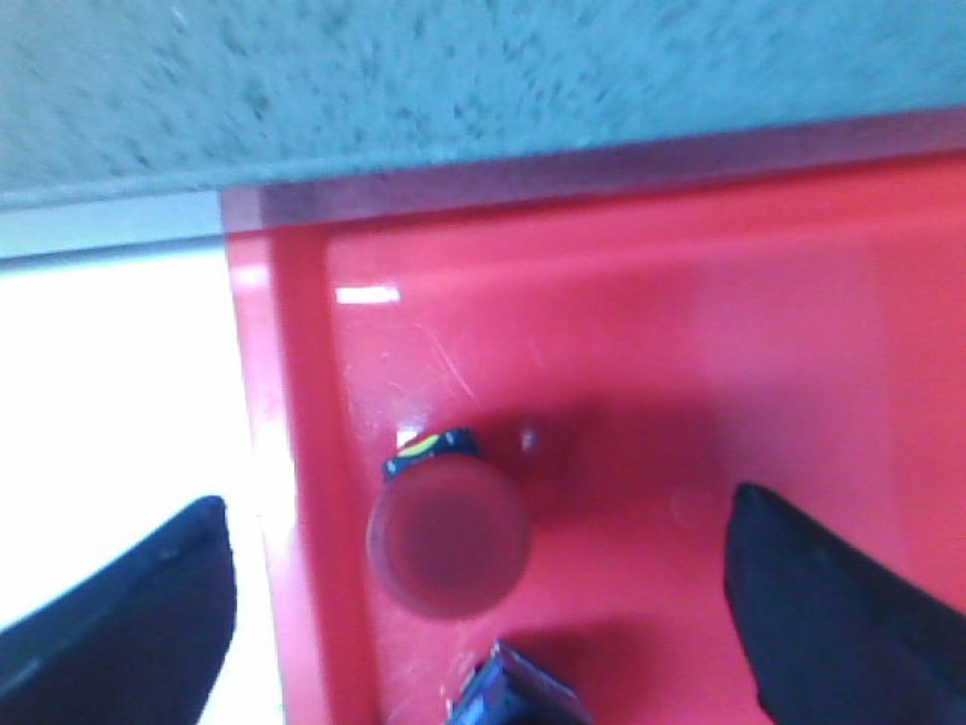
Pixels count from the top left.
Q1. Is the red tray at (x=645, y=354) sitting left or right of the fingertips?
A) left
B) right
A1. B

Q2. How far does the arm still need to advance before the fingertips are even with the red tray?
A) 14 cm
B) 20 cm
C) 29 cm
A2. A

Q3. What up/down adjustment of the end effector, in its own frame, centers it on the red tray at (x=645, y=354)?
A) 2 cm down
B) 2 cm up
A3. A

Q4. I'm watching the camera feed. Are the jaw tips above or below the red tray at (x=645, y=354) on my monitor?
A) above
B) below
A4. B

